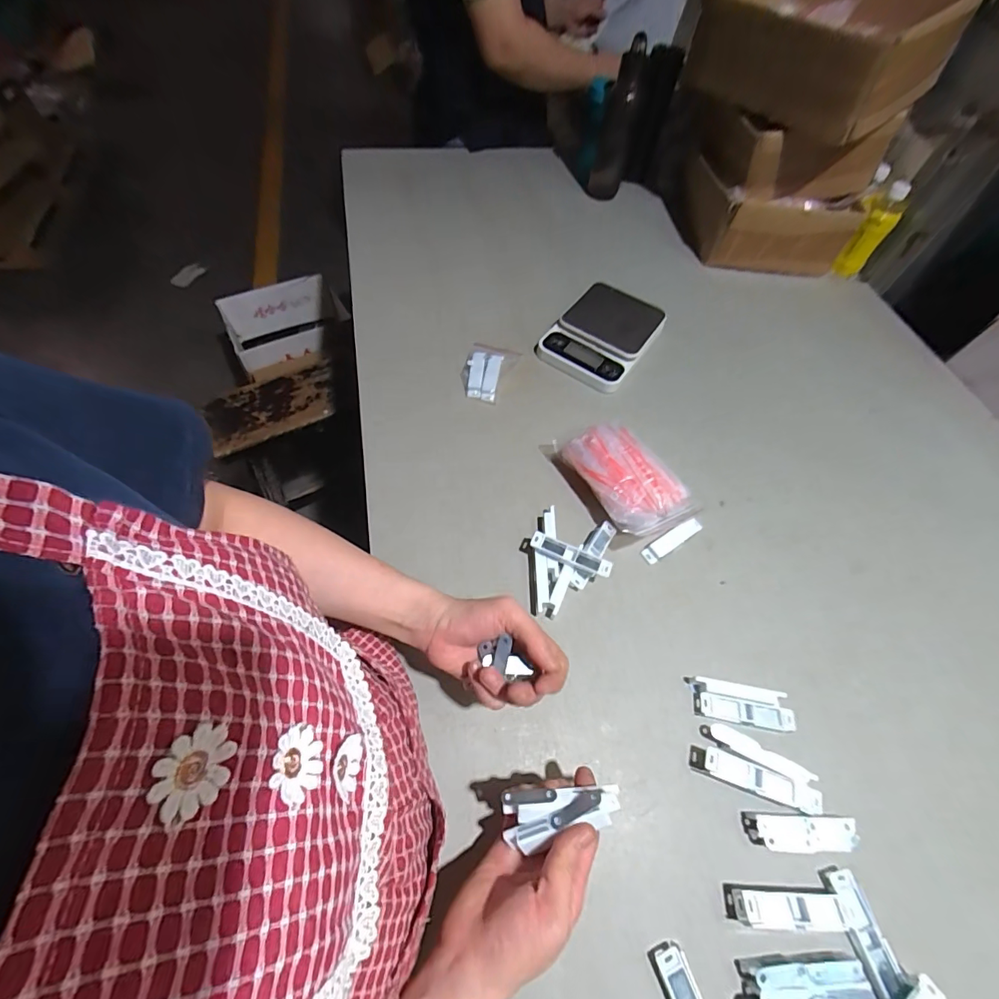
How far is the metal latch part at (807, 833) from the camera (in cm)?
42.4
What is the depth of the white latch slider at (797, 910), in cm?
39.1
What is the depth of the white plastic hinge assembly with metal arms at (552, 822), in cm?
36.0
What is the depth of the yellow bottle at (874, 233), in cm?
91.9
